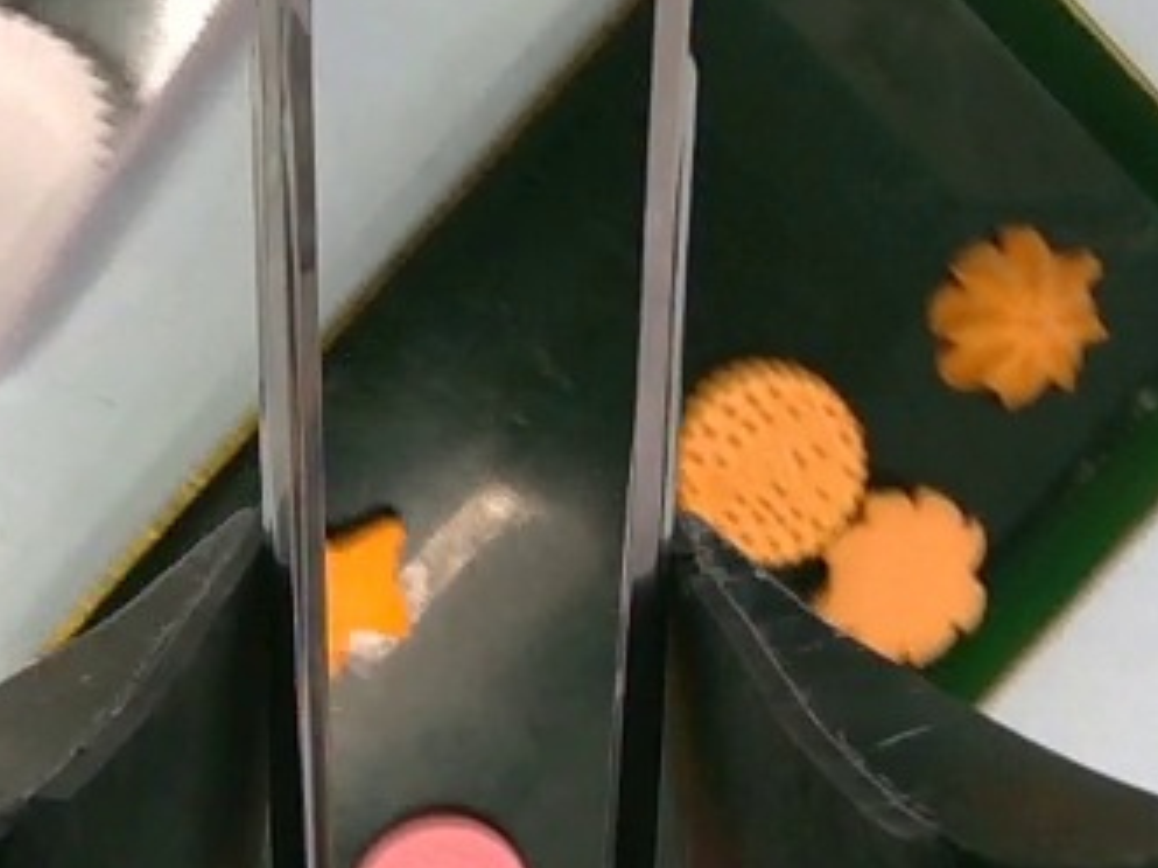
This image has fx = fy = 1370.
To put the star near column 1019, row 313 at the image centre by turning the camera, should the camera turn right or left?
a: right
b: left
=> a
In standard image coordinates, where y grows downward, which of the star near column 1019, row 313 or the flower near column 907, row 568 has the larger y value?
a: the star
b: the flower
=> b
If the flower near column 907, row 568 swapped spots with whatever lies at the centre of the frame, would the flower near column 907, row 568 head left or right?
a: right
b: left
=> b
